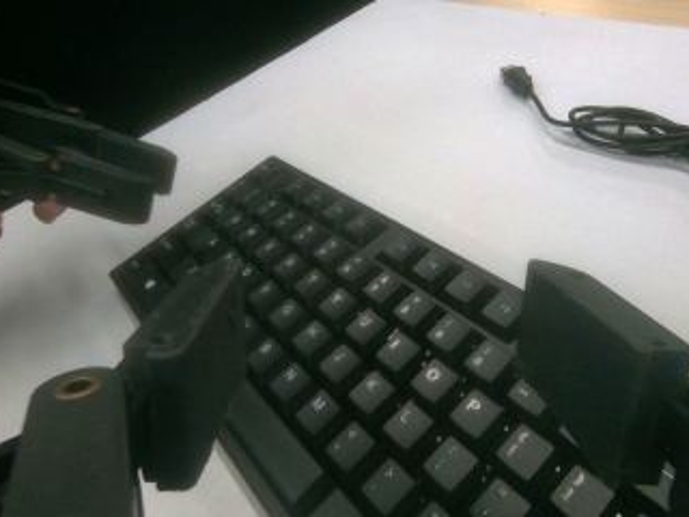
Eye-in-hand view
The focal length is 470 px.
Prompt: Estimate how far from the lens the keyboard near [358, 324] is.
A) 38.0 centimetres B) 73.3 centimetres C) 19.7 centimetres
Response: C

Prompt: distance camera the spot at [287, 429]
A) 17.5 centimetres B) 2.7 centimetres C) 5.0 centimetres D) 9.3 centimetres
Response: A

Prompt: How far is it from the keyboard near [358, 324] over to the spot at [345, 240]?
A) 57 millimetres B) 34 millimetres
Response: A

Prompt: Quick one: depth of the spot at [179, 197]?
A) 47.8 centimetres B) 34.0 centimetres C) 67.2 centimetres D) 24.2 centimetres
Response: B

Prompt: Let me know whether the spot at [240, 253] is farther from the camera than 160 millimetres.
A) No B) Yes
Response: B

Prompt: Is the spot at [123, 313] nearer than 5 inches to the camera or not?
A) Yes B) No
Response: B

